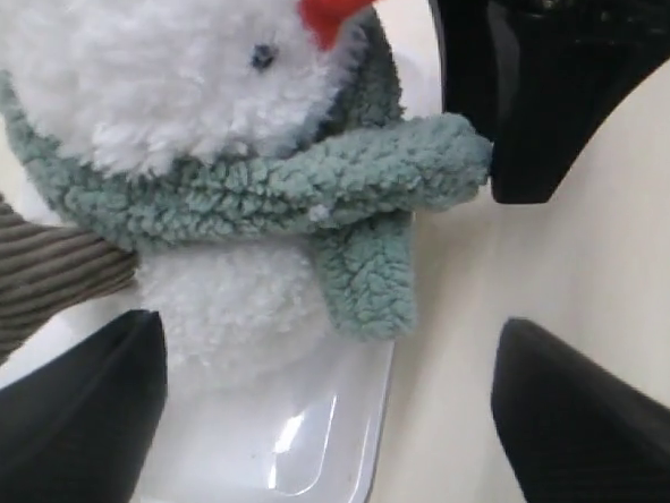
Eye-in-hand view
**The tray located at x=307, y=460 — depth?**
22.9 cm

**The surface at x=586, y=401 — depth?**
8.7 cm

**The surface at x=469, y=343 — depth?**
24.7 cm

